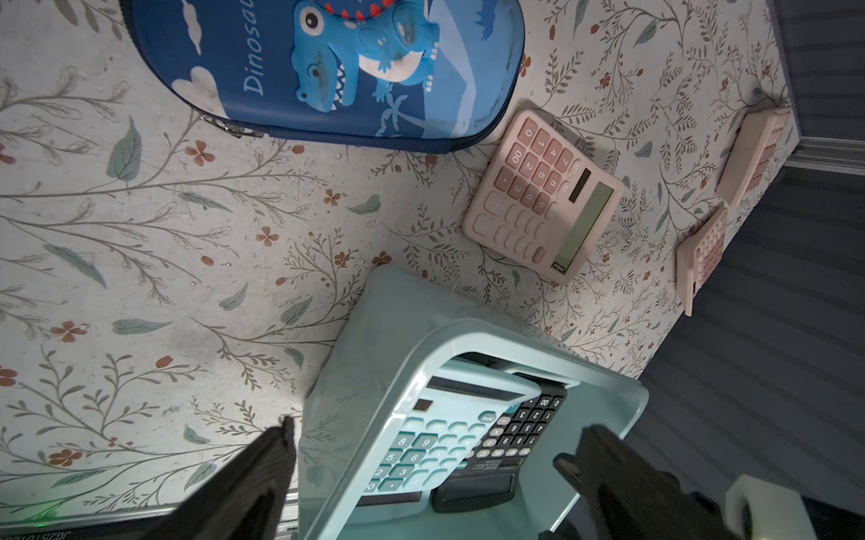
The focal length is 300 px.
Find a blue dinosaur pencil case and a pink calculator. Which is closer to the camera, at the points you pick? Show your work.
Blue dinosaur pencil case: pixel (398, 74), depth ≈ 18.7 cm
Pink calculator: pixel (545, 201), depth ≈ 30.2 cm
Depths: 18.7 < 30.2
Closer to the camera: blue dinosaur pencil case
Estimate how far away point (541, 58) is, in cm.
26.6
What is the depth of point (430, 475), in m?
0.255
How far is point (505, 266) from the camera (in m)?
0.347
